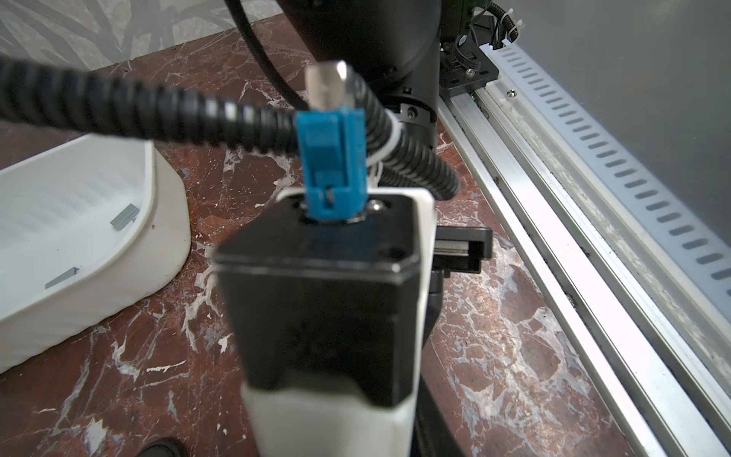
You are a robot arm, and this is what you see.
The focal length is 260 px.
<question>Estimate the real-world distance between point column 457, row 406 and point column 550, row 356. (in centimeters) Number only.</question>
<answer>6.8</answer>
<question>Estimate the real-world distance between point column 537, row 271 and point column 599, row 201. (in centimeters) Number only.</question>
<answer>8.2</answer>
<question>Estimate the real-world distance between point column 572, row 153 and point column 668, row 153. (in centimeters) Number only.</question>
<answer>7.5</answer>
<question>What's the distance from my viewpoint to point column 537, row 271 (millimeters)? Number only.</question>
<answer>193</answer>
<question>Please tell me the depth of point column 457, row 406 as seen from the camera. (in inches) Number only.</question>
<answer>6.4</answer>
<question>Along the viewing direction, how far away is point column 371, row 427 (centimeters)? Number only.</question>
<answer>3.6</answer>
